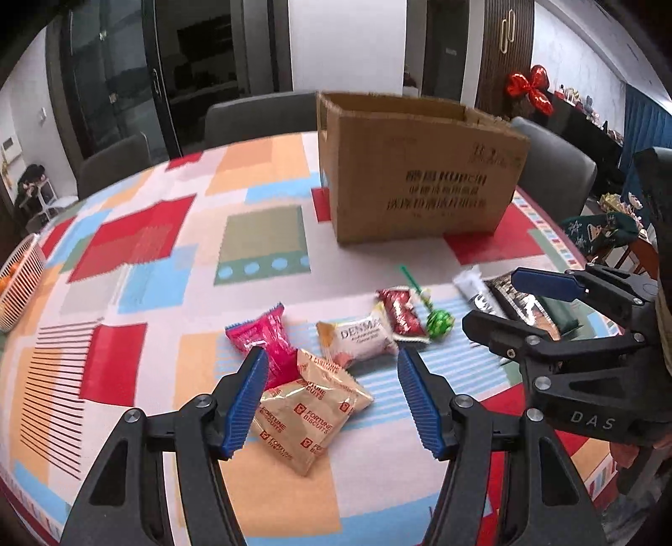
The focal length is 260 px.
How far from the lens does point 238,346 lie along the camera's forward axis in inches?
7.60

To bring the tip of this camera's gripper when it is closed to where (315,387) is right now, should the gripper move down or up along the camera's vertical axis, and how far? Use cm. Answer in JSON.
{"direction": "down", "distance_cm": 2.9}

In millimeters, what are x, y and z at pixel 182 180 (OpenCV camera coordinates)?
(-315, -221, 443)

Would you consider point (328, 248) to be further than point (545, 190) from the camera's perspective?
No

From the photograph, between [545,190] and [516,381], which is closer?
[516,381]

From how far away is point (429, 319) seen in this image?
0.211 metres

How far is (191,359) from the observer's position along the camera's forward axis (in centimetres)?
20.2

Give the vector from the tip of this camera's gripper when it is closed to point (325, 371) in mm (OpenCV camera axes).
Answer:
(-5, 27, 48)

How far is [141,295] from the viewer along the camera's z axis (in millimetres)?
250

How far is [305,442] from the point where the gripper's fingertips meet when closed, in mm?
69

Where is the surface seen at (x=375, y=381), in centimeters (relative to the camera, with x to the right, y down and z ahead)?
(3.4, 7.6, 19.2)

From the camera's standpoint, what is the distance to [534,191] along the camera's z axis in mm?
579

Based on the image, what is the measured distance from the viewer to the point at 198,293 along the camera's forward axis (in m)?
0.251

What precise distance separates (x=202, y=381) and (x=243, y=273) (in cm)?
12.4

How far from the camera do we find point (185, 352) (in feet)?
0.677

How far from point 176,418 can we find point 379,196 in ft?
0.795

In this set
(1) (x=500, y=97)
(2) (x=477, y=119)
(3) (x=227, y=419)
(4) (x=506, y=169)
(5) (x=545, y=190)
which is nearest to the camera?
(3) (x=227, y=419)

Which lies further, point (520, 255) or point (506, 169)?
point (520, 255)

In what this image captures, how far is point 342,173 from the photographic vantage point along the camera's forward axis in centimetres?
21.8

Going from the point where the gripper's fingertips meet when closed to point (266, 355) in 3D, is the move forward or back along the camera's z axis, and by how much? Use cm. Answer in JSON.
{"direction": "back", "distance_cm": 1.8}

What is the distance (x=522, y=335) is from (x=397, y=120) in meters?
0.187

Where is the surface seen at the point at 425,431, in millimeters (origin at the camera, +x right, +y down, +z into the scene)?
(31, 50, 74)

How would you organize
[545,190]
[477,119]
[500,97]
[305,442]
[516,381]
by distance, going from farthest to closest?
[500,97] → [545,190] → [477,119] → [516,381] → [305,442]

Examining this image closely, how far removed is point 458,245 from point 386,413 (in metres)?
0.222

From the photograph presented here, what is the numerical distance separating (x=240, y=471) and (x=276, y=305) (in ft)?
0.475

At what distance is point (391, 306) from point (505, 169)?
0.210 metres

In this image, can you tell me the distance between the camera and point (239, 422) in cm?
7.4
